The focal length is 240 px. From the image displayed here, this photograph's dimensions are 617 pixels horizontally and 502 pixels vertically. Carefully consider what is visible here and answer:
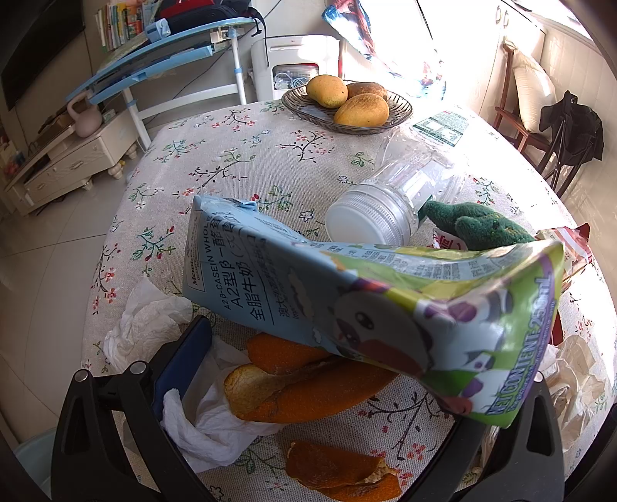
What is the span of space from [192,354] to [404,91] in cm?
113.0

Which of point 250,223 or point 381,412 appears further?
point 381,412

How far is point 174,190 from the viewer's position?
0.561 feet

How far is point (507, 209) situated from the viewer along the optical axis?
6.14 inches

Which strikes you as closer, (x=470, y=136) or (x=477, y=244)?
(x=477, y=244)

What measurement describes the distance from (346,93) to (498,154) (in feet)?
0.668

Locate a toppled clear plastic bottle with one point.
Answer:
(401, 193)

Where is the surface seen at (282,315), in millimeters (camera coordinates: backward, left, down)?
(-69, 7, 19)

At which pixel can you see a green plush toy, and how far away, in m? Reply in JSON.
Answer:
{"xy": [478, 228], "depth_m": 0.080}

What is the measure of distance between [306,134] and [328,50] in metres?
0.867

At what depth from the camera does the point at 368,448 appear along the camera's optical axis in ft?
0.249

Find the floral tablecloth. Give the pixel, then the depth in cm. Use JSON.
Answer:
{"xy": [251, 155], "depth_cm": 19.4}

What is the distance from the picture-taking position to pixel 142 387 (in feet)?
0.186

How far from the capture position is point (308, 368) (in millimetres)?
78

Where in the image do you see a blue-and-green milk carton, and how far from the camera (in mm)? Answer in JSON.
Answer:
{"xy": [347, 286], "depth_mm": 46}

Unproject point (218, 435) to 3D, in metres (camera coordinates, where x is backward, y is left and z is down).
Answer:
(-0.071, 0.036, 0.076)

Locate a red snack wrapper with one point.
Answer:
(571, 247)

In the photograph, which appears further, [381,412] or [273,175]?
[273,175]

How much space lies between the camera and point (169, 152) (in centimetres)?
20.6

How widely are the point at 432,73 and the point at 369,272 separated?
1156 mm

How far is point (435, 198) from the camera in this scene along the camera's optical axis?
105 mm

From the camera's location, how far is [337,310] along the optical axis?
0.051 m
